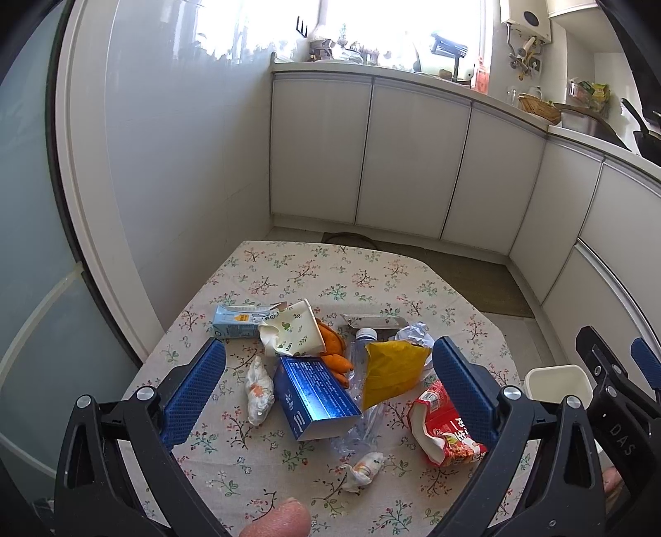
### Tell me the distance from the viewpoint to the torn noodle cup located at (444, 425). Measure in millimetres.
237 mm

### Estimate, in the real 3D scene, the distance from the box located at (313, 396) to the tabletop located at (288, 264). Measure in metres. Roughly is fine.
0.33 m

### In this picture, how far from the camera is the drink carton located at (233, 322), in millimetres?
355 mm

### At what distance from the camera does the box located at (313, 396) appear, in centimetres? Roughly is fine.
25 cm

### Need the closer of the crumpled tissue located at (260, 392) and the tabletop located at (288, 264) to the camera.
the crumpled tissue

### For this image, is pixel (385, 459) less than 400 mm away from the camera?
yes

